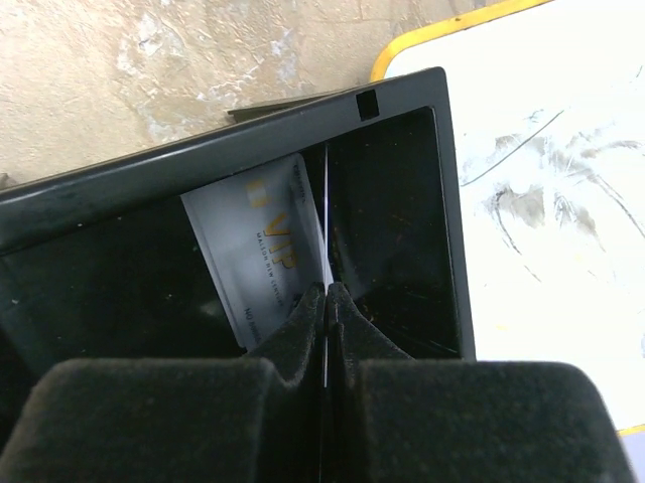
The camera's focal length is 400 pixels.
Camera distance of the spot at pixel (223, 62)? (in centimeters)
15.7 cm

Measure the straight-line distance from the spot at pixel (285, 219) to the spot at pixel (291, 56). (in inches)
2.8 in

